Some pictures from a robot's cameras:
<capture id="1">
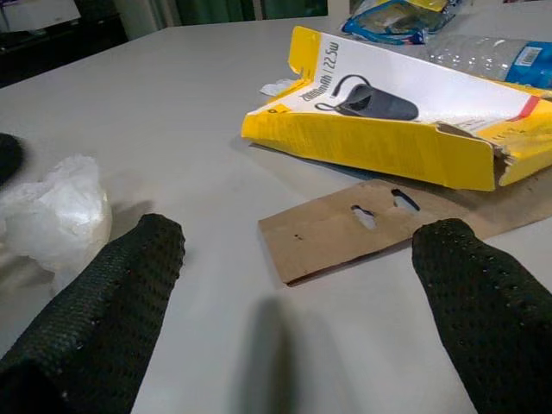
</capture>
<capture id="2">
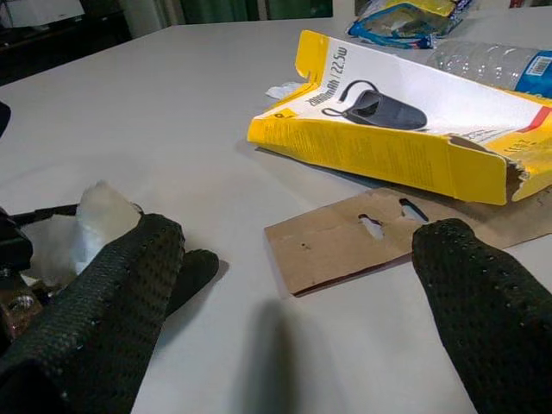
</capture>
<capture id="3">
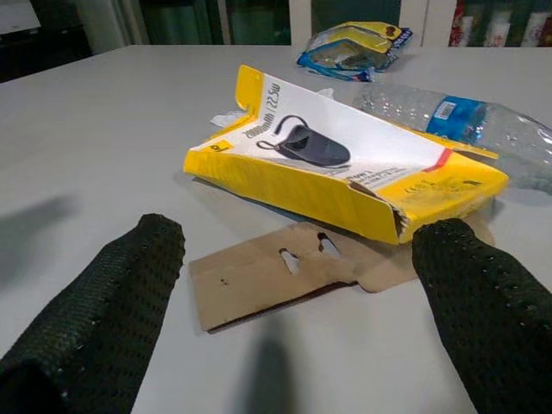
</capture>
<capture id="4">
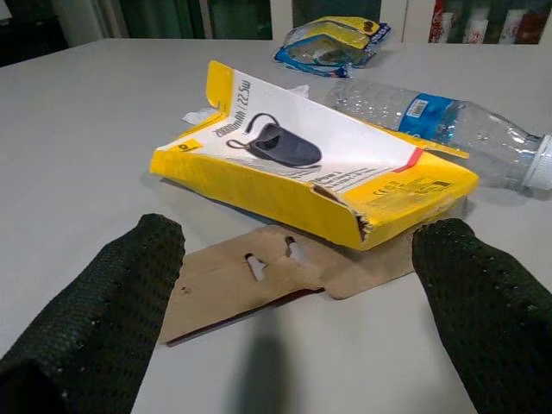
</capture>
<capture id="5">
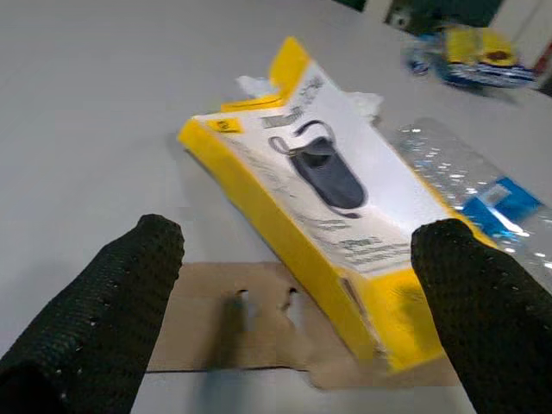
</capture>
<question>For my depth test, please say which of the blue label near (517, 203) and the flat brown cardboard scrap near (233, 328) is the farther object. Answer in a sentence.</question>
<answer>Looking at the blue label near (517, 203) and the flat brown cardboard scrap near (233, 328), the one further back is the blue label.</answer>
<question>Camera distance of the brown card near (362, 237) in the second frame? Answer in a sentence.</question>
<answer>Along the camera's viewing axis, the brown card near (362, 237) in the second frame is 0.167 m out.</answer>
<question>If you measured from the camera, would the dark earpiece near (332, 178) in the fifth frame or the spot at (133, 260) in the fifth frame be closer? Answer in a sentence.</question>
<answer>Between the dark earpiece near (332, 178) in the fifth frame and the spot at (133, 260) in the fifth frame, the one that comes first in depth is the spot at (133, 260) in the fifth frame.</answer>
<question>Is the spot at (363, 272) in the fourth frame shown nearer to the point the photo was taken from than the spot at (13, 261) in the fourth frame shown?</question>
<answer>yes</answer>
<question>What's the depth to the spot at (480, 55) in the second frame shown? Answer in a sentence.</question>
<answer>The distance from the camera to the spot at (480, 55) in the second frame shown is 0.234 m.</answer>
